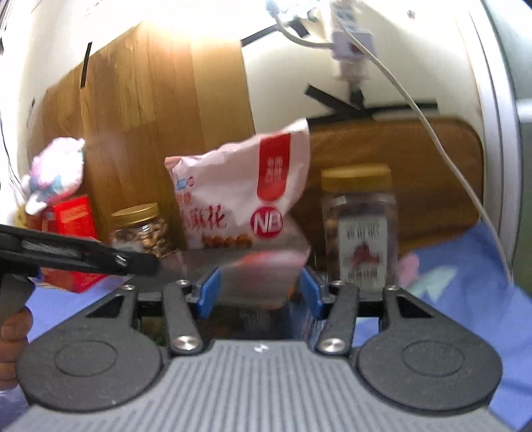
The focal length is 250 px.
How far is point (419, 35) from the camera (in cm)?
27.2
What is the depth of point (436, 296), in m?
0.221
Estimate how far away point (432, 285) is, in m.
0.244
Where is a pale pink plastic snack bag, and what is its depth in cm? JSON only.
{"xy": [235, 192], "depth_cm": 33.5}
